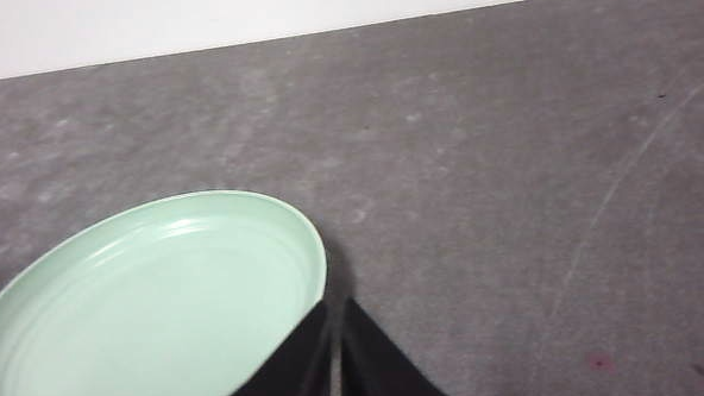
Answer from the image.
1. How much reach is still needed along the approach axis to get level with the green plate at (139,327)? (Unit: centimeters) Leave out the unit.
15.4
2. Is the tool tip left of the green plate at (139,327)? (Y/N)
N
